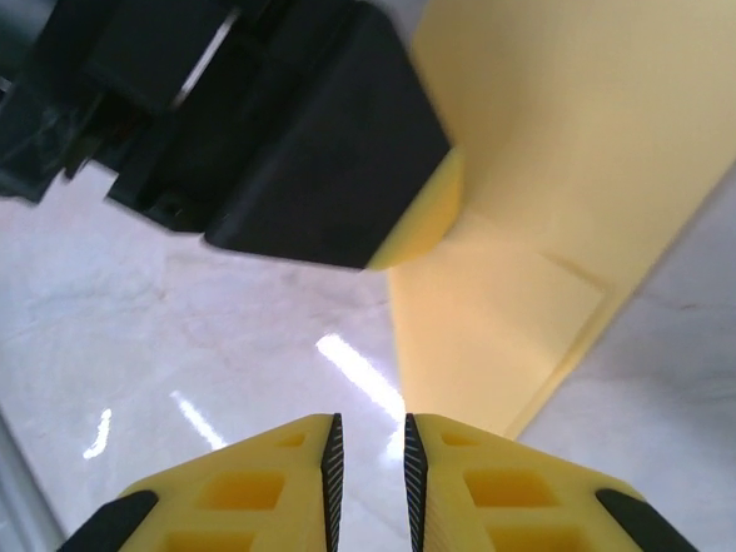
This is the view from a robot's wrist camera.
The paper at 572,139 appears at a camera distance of 13.4 centimeters.
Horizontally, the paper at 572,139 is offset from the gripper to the right.
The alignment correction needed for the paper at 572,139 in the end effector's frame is 5.5 centimeters right and 4.1 centimeters up.
